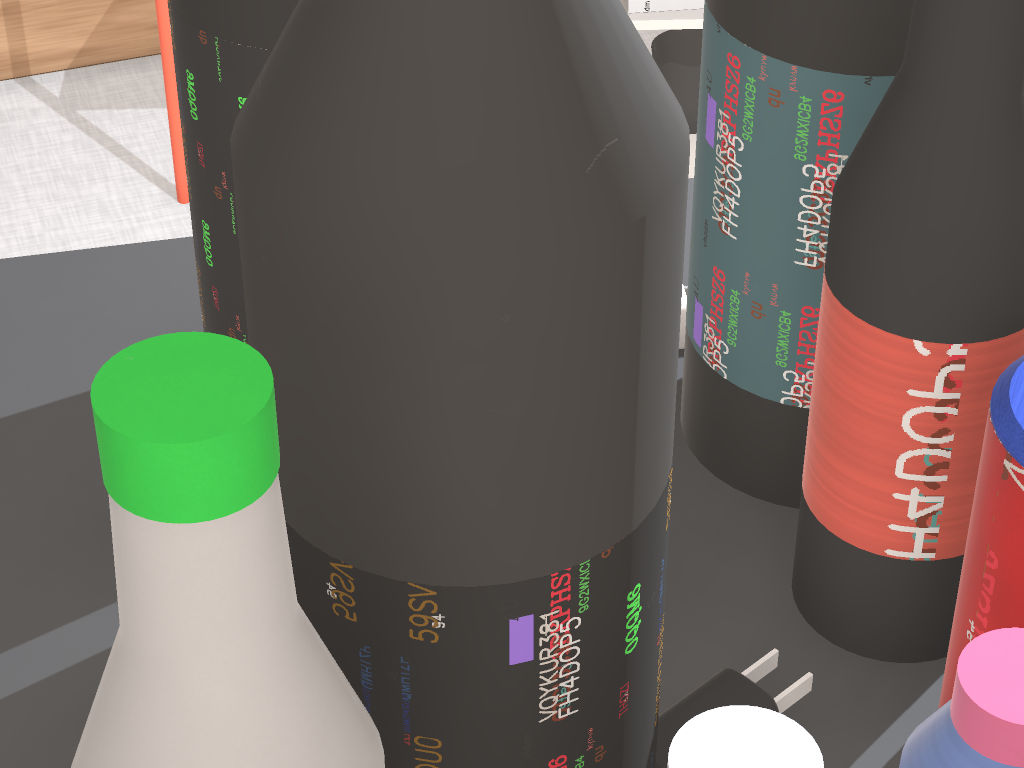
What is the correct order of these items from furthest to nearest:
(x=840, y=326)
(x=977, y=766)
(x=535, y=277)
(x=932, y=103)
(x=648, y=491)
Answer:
(x=840, y=326) → (x=932, y=103) → (x=977, y=766) → (x=648, y=491) → (x=535, y=277)

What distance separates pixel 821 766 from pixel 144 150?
2213mm

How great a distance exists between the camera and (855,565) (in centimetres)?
62.2

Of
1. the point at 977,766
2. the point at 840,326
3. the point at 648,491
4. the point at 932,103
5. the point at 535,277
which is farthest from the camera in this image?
the point at 840,326

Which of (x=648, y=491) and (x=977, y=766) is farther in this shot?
(x=977, y=766)

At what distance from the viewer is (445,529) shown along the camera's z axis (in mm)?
429

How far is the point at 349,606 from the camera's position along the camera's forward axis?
45.0cm

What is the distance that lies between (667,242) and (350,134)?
6.5cm

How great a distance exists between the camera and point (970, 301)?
559 mm

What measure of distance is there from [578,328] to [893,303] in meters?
0.180

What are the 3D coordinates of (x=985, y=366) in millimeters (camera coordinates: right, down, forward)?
(122, -5, 573)

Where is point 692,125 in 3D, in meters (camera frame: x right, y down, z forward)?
(0.208, -0.298, 2.553)

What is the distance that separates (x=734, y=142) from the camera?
62.8 cm

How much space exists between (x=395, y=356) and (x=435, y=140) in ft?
0.139

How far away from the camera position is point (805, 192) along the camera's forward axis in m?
0.621

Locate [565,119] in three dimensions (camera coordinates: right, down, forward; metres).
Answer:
(0.009, -0.047, 0.391)

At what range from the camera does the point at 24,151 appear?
100.66 inches

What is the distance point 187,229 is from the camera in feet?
7.973

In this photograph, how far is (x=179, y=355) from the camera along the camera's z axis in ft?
1.220

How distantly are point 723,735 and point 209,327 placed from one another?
0.305m

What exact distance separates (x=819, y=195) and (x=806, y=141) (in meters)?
0.017

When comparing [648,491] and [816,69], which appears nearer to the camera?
[648,491]
